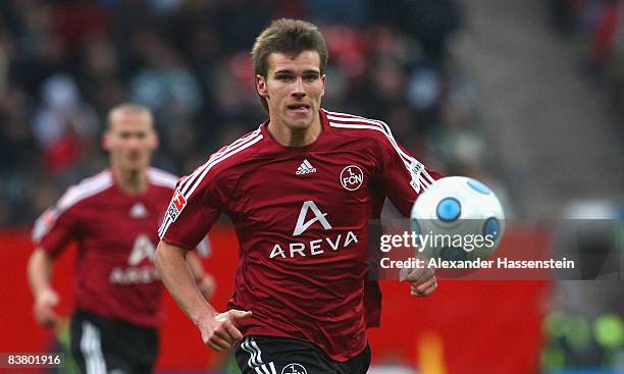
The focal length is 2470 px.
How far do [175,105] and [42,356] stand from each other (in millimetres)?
11349

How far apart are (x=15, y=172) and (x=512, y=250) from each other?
13.5 meters

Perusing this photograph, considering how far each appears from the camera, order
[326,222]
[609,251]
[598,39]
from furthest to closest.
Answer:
[598,39]
[609,251]
[326,222]

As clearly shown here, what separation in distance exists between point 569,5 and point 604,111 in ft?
9.60

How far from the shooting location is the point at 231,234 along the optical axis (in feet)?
74.8

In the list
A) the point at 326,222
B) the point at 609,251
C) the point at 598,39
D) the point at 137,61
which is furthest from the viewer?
the point at 598,39

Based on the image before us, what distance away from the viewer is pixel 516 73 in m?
36.2

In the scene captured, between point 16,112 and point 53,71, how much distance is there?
4.21 ft

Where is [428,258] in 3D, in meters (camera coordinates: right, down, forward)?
(0.53, 0.33, 11.32)

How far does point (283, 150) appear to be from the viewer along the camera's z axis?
1134 centimetres

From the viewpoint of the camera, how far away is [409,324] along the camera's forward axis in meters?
22.6

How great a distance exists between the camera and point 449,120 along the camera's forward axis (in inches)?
1187

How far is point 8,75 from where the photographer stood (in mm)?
28609

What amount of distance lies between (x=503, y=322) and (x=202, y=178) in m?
11.8

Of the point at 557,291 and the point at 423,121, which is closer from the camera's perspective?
the point at 557,291

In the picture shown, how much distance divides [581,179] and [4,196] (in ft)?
30.7

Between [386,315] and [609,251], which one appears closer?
[609,251]

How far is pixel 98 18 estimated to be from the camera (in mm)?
30750

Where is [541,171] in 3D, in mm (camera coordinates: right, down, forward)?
(3112, -207, 33469)

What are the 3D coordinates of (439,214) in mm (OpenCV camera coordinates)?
(573, 123, 11070)

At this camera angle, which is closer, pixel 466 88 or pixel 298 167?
pixel 298 167

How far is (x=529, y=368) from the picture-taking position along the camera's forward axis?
22703mm

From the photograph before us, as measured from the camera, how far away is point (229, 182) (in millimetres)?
11281
